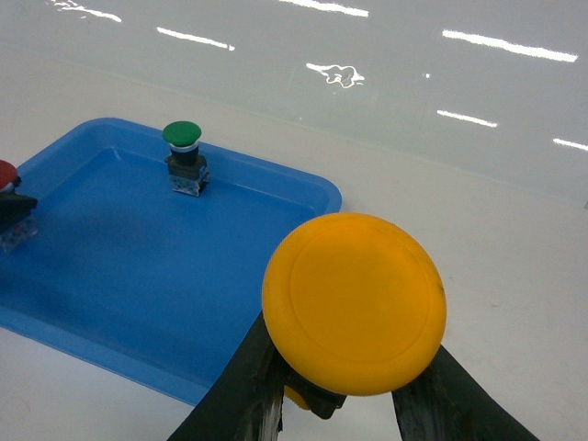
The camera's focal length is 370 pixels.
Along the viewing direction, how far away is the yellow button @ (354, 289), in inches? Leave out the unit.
2.8
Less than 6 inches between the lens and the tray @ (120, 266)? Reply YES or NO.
NO
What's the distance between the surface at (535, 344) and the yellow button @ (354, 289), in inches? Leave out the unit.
13.7
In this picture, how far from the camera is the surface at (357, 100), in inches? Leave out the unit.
20.4
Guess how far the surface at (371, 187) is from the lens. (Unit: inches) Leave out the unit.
18.1
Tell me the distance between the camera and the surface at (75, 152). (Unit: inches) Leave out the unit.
16.6
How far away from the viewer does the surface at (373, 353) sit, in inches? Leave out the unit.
2.6
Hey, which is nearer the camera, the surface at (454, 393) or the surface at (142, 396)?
surface at (454, 393)
